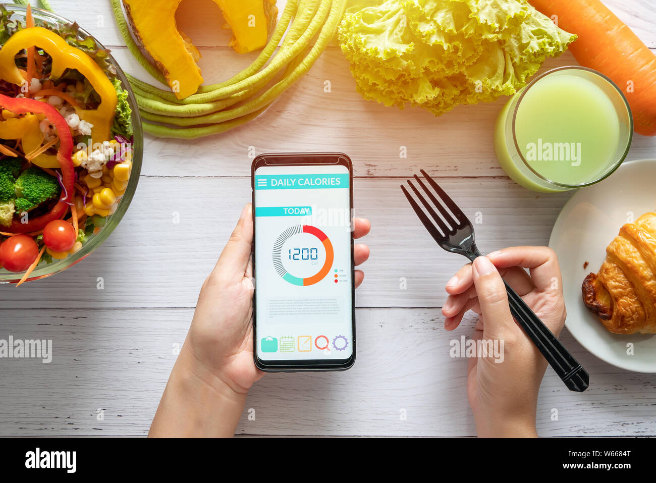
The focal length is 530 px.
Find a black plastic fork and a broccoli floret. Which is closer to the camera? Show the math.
Black plastic fork: pixel (468, 248), depth ≈ 36.7 cm
Broccoli floret: pixel (35, 189), depth ≈ 30.7 cm
Depths: 30.7 < 36.7
Closer to the camera: broccoli floret
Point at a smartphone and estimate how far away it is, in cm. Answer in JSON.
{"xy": [302, 261], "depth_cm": 34.3}
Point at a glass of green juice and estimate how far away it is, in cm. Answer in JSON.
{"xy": [563, 130], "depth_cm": 35.6}
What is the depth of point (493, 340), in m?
0.333
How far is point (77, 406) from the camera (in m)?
0.387
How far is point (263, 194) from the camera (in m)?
0.342
